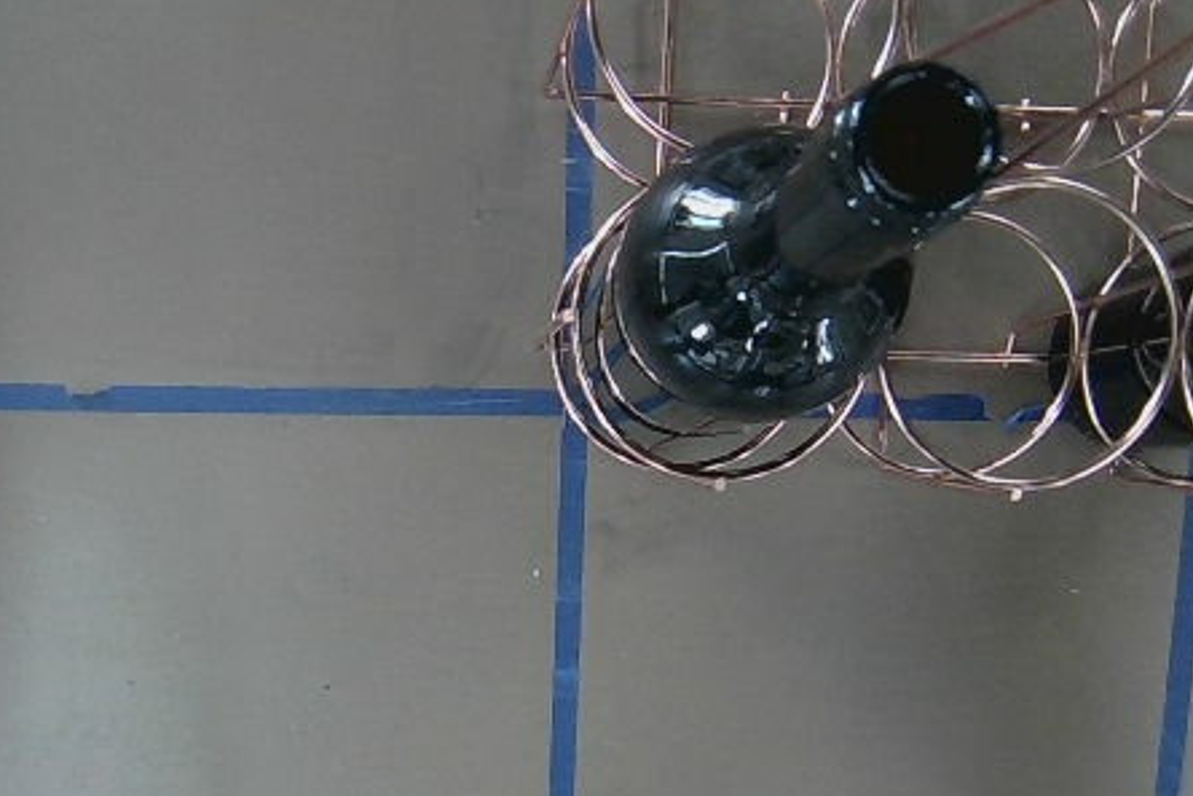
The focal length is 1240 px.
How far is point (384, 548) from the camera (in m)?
0.470
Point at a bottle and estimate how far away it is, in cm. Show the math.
Position in the image: (762, 280)
Edge pixels: (684, 155), (909, 291)
Apparent span = sqrt((909 - 684)^2 + (291 - 155)^2) = 263 px
Physical span ≈ 6.2 cm
Distance = focal length * physical span / apparent span = 1240 * 6.2 / 263 = 29.2 cm
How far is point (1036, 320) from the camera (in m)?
0.455
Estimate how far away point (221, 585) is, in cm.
47.2
